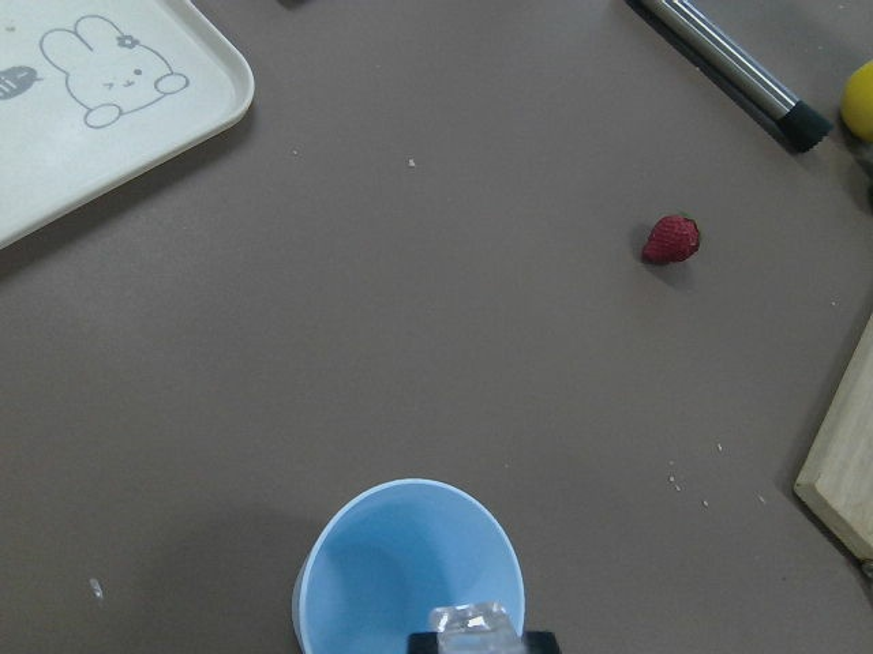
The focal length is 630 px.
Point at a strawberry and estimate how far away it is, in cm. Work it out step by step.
Pixel: (674, 239)
Edge pixels: (671, 215), (671, 260)
Size in pixels = 260 - 215 = 45 px
Actual size ≈ 2.9 cm
Depth = focal length × actual size / size in pixels = 630 × 2.9 / 45 = 40.6 cm
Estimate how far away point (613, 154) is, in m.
0.45
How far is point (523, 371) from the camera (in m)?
0.35
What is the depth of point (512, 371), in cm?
34.9
